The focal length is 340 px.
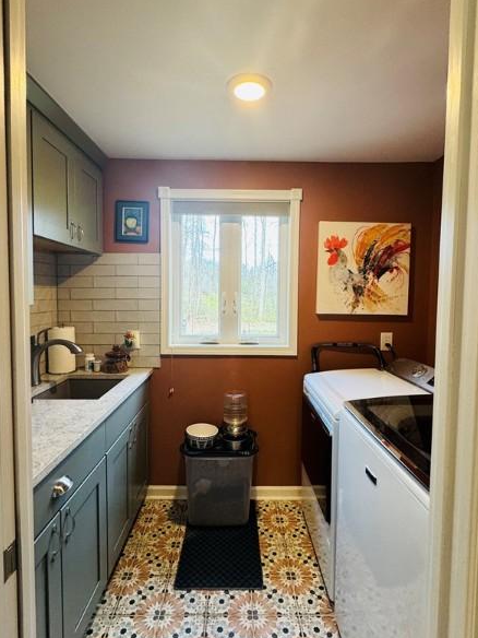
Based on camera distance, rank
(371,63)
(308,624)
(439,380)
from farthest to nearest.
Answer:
1. (308,624)
2. (371,63)
3. (439,380)

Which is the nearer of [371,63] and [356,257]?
[371,63]

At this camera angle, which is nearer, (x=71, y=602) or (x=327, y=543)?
(x=71, y=602)

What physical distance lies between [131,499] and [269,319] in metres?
1.39

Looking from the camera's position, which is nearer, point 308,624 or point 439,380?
point 439,380

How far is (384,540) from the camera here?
985 mm

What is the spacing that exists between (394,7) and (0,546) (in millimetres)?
1606

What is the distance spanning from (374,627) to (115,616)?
1141 mm

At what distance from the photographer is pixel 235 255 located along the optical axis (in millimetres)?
2369

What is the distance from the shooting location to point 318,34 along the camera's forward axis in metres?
1.10

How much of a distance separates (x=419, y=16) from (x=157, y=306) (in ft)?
6.22

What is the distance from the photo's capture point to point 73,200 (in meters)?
1.83

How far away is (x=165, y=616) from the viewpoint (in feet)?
5.13

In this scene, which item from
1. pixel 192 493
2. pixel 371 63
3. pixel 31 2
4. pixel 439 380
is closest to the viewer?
pixel 439 380

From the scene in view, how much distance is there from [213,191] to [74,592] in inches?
82.7

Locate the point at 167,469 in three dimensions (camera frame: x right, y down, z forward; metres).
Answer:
(-0.49, 1.03, 2.39)

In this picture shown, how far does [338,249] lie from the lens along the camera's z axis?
2272mm

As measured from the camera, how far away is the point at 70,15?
3.45ft

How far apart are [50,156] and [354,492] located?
1925 millimetres

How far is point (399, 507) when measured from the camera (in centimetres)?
90

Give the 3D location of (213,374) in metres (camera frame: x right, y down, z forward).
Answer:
(-0.17, 0.37, 2.35)

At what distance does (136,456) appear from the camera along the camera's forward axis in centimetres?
206

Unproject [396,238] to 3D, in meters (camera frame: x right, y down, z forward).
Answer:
(1.05, -0.54, 2.27)
